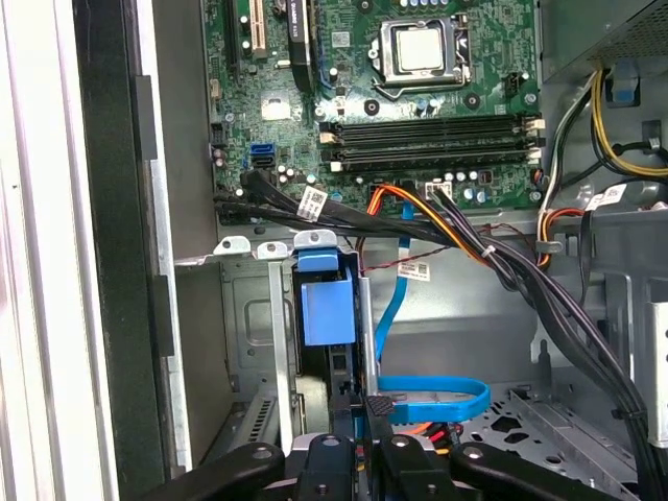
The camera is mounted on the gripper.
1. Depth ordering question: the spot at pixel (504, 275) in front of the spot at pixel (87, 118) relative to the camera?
no
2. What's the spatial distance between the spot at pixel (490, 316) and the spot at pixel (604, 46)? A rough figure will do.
around 201 mm
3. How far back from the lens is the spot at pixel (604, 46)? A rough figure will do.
around 258 mm
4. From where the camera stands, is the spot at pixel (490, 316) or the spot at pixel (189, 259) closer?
the spot at pixel (189, 259)
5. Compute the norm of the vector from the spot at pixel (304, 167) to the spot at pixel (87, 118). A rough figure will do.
around 172 mm
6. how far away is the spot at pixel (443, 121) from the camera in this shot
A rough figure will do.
around 303 mm
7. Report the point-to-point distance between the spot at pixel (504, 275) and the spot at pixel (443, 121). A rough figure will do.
around 124 mm
